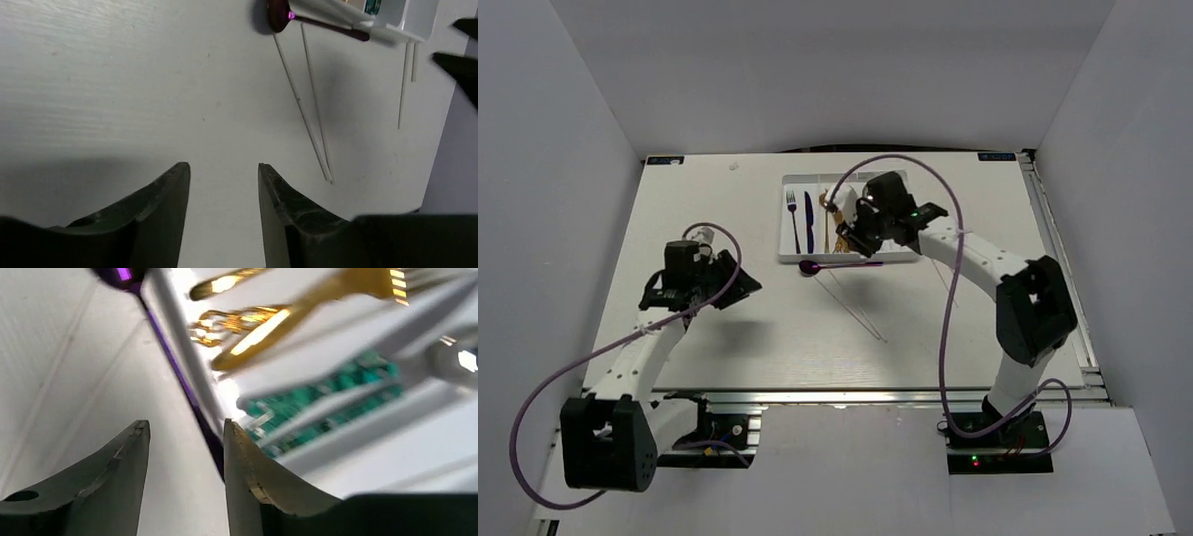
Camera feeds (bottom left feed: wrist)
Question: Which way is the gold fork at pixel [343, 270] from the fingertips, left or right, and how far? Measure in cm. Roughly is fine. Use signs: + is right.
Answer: +11

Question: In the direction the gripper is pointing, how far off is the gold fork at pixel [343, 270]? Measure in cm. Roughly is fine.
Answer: 16

